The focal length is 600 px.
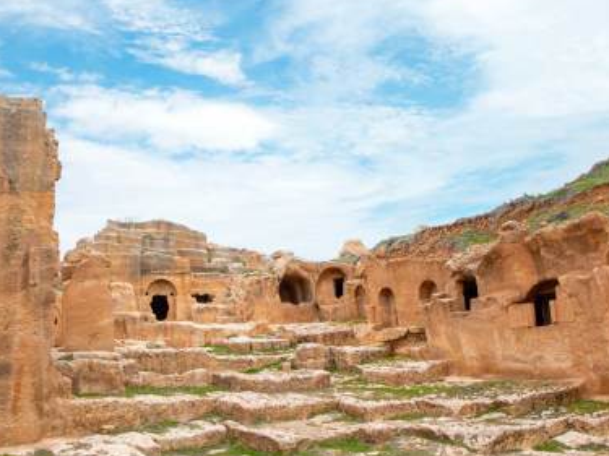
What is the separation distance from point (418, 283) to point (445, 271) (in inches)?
38.9

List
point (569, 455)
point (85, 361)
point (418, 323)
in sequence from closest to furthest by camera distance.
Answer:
point (569, 455) < point (85, 361) < point (418, 323)

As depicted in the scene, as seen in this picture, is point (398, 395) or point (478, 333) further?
point (478, 333)

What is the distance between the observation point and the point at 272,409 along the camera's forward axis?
9.14 m

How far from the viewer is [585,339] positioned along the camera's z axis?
433 inches

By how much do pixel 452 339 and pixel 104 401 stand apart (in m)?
8.21

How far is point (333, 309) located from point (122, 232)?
13.2 m

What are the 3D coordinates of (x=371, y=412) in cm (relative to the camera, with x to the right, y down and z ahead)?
(98, 279, 914)

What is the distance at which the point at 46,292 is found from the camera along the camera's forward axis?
7.56 m

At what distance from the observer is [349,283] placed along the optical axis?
26175mm

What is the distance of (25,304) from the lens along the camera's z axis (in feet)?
24.2

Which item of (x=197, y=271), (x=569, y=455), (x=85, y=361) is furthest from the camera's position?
(x=197, y=271)

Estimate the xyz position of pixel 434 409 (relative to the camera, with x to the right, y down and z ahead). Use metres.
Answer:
(1.98, 2.82, 9.53)

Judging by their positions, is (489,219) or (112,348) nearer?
(112,348)

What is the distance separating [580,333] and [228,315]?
17627 millimetres

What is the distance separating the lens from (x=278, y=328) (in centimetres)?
2079

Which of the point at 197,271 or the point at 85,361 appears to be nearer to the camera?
the point at 85,361

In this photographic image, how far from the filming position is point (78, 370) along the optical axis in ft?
31.5

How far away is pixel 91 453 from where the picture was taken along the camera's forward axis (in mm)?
6412

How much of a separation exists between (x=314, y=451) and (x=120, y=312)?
1357cm

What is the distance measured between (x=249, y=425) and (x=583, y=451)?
421 centimetres

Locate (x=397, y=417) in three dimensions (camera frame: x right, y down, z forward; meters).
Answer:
(1.39, 2.92, 9.37)

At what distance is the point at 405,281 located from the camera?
60.3 ft
